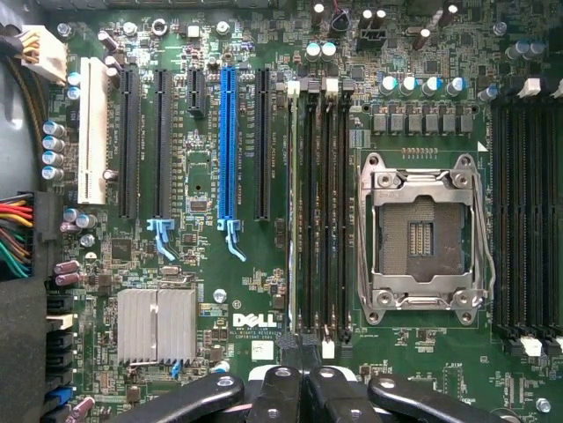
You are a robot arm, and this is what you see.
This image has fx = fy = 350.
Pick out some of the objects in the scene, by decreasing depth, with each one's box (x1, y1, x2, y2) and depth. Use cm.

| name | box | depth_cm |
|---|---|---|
| cylindrical capacitor | [54, 260, 80, 275] | 21.0 |
| black PCIe slot | [254, 70, 271, 220] | 21.0 |
| cylindrical capacitor | [42, 120, 66, 137] | 20.8 |
| cylindrical capacitor | [42, 136, 65, 152] | 20.8 |
| cylindrical capacitor | [42, 151, 64, 167] | 20.8 |
| cylindrical capacitor | [41, 166, 64, 181] | 20.8 |
| cylindrical capacitor | [76, 214, 98, 229] | 20.7 |
| black PCIe slot | [153, 70, 172, 219] | 20.7 |
| cylindrical capacitor | [305, 42, 321, 62] | 20.7 |
| black PCIe slot | [118, 68, 140, 219] | 20.6 |
| cylindrical capacitor | [321, 41, 336, 62] | 20.6 |
| cylindrical capacitor | [379, 76, 397, 96] | 20.6 |
| cylindrical capacitor | [98, 30, 118, 53] | 20.6 |
| cylindrical capacitor | [399, 77, 416, 96] | 20.6 |
| cylindrical capacitor | [505, 40, 530, 60] | 20.5 |
| cylindrical capacitor | [523, 41, 546, 60] | 20.5 |
| cylindrical capacitor | [421, 77, 438, 97] | 20.5 |
| cylindrical capacitor | [446, 78, 464, 97] | 20.5 |
| white PCI slot | [77, 57, 107, 204] | 20.4 |
| blue PCIe slot | [217, 67, 245, 262] | 20.2 |

